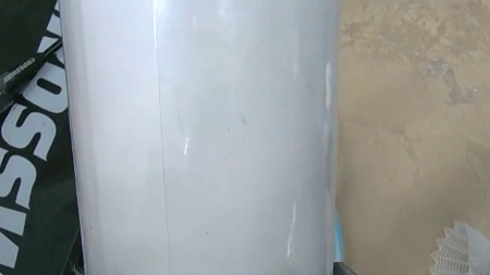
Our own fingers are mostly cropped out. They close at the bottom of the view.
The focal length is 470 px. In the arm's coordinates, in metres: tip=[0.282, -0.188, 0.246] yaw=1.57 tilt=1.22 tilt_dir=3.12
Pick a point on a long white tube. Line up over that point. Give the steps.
Long white tube: at (198, 124)
Where the gripper would land: (228, 272)
Gap right in the image ≈ -0.006 m
Gap up in the image ≈ 0.011 m
Image right, in the arm's axes = (cos(yaw), sin(yaw)) = (cos(1.57), sin(1.57)) = (0.001, 1.000)
Image up, in the arm's axes = (-sin(yaw), cos(yaw)) = (-1.000, 0.001)
Move = gap right × image right + gap up × image up = -0.006 × (0.001, 1.000) + 0.011 × (-1.000, 0.001) = (-0.011, -0.006) m
Target = tip + move = (0.282, -0.188) + (-0.011, -0.006) = (0.271, -0.194) m
Length of the move = √((-0.011)² + (-0.006)²) = 0.013 m
Lined up already (within 0.02 m)? 0.013 < 0.02, so yes
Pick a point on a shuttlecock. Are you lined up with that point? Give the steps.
Shuttlecock: at (473, 272)
Where the gripper would land: (228, 272)
Gap right in the image ≈ 0.201 m
Gap up in the image ≈ 0.052 m
Image right, in the arm's axes = (cos(yaw), sin(yaw)) = (cos(1.57), sin(1.57)) = (0.001, 1.000)
Image up, in the arm's axes = (-sin(yaw), cos(yaw)) = (-1.000, 0.001)
Move = gap right × image right + gap up × image up = 0.201 × (0.001, 1.000) + 0.052 × (-1.000, 0.001) = (-0.052, 0.201) m
Target = tip + move = (0.282, -0.188) + (-0.052, 0.201) = (0.230, 0.013) m
Length of the move = √((-0.052)² + 0.201²) = 0.208 m
Lined up (within 0.02 m)? 0.208 ≥ 0.02, so no
